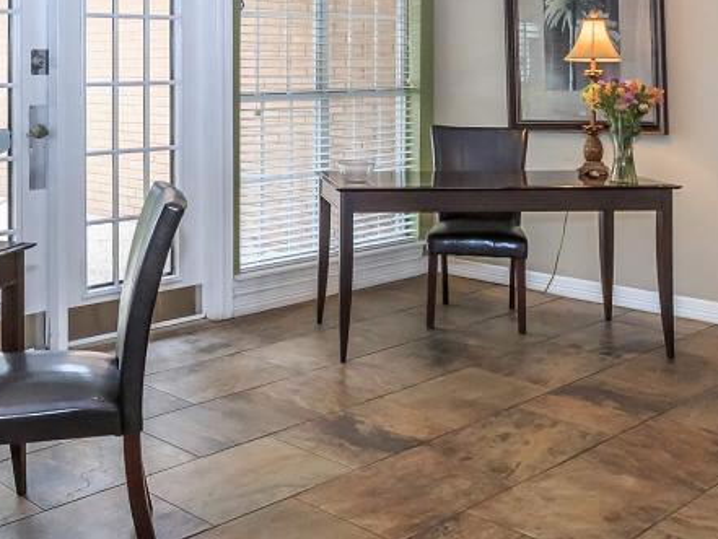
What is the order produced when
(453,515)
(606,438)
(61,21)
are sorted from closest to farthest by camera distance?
(453,515), (606,438), (61,21)

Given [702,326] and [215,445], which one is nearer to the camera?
[215,445]

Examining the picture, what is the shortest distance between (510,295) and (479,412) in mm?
1874

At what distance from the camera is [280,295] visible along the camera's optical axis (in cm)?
550

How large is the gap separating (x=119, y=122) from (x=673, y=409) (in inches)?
104

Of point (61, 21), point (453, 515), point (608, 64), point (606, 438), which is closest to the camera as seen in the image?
point (453, 515)

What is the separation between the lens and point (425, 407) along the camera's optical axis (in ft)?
13.1

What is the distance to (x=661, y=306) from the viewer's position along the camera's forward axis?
15.2ft

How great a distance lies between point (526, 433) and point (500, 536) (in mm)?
803

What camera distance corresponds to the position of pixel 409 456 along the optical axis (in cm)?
352

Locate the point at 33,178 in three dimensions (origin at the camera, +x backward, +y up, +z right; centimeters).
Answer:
(-443, 40, -140)

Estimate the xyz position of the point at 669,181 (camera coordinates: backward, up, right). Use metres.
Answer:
(-5.23, 0.45, 1.54)

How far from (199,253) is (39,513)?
219 centimetres

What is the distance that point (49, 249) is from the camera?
455cm

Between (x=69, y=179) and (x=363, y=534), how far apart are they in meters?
2.31

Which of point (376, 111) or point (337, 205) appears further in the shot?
point (376, 111)

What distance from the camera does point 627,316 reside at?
536cm

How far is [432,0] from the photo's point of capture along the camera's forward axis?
19.8 ft

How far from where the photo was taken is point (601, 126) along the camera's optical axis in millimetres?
4903

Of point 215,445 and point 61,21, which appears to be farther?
point 61,21

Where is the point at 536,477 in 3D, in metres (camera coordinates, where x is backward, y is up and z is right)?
(-3.36, -0.63, 0.54)

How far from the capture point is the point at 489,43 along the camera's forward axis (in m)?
5.83

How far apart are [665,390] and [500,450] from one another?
962 mm
